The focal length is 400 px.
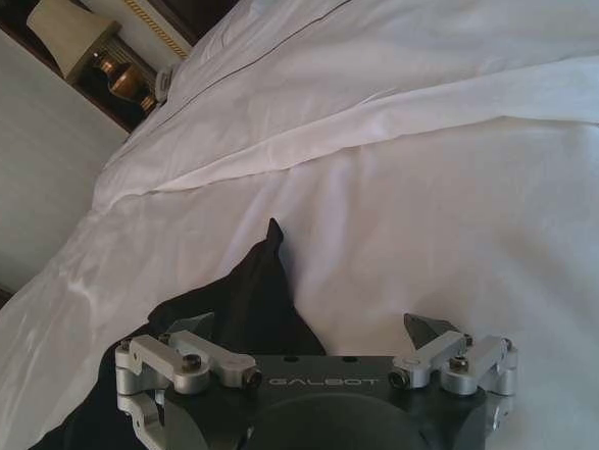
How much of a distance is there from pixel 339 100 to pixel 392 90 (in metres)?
0.054

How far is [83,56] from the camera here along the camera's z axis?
203.7 cm

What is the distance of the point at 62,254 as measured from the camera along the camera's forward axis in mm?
1286

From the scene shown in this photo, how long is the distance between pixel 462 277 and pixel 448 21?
0.195 m

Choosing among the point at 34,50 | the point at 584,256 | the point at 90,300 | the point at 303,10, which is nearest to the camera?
the point at 584,256

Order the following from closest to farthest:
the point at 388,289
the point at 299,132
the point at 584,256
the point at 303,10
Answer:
the point at 584,256 → the point at 388,289 → the point at 299,132 → the point at 303,10

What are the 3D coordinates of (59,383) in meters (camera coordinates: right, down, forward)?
(-0.306, 0.202, 0.497)

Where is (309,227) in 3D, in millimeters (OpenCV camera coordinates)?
(8, 2, 331)

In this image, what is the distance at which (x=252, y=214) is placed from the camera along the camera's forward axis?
15.90 inches

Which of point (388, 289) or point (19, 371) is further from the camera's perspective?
point (19, 371)

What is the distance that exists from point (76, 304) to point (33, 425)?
25.6 cm

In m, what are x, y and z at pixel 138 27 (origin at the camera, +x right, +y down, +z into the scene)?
(-0.872, -1.073, 2.142)

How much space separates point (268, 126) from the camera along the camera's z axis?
0.421m

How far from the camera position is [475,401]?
11.3 cm

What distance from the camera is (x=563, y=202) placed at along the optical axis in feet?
0.656

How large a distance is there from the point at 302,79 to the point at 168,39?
2009mm

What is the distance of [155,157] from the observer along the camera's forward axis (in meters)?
0.779

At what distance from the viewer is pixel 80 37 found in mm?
1991

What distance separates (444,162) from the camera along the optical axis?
26.4 centimetres

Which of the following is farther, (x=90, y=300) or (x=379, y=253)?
(x=90, y=300)

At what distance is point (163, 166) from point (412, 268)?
597 millimetres

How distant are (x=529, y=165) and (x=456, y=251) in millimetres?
62

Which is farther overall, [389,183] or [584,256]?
[389,183]
